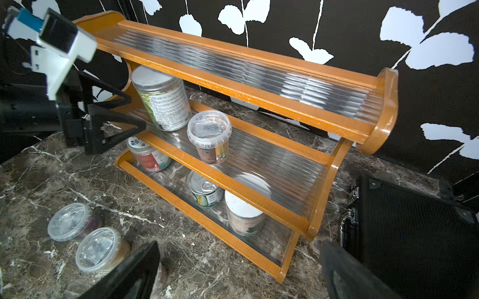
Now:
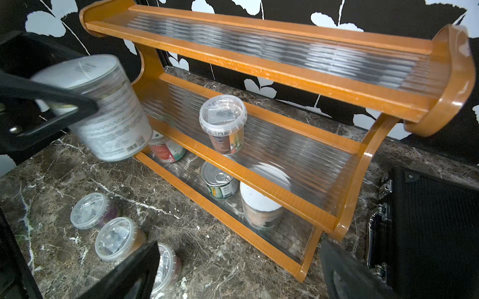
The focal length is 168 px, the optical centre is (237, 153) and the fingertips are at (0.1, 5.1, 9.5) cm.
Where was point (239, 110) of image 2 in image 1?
[224, 124]
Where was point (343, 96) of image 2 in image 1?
[308, 121]
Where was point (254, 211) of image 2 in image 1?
[238, 218]
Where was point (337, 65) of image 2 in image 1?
[307, 93]
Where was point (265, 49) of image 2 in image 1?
[247, 74]
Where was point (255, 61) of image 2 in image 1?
[239, 87]
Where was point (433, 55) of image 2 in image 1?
[377, 89]
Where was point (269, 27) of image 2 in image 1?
[251, 55]
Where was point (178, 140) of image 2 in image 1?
[165, 150]
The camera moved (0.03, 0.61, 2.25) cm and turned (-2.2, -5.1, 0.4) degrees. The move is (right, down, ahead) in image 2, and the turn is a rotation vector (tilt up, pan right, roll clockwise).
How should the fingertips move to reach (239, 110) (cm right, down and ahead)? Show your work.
Same point in image 1: (224, 124)
Lens distortion: small
Corrected for the turn = (224, 124) rotated by (2.2, 5.1, -0.4) degrees = (239, 117)
Shift in y = 117 - 110 = 7 px, too small to triangulate
Depth ≈ 24.2 cm
Right of the camera ≈ 0.3 cm
Down from the camera ≈ -5.8 cm
From the fingertips = (right, down, depth) - fingertips = (0.3, -5.8, 24.2) - (0.1, 5.1, 9.5) = (0.2, -10.9, 14.7) cm
Would closing now pinch that exact spot? no
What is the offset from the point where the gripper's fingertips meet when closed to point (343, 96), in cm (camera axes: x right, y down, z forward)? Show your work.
Same point in image 1: (308, 121)
Lens distortion: small
Corrected for the turn = (308, 121) rotated by (2.2, 5.1, -0.4) degrees = (327, 112)
Shift in x = 327 - 343 = -16 px
Pixels from centre = 327 - 237 = 90 px
Depth = (focal length · move right - pixels from centre · move ahead) / shift = (168 · 0.03 - 90 · 2.25) / (-16) = (5.04 - 202.5) / (-16) = -197.46 / (-16) = 12.3 cm
Right of the camera ≈ 7.8 cm
Down from the camera ≈ -3.9 cm
From the fingertips = (right, down, depth) - fingertips = (7.8, -3.9, 12.3) - (0.1, 5.1, 9.5) = (7.7, -9.0, 2.8) cm
Would closing now pinch that exact spot? no
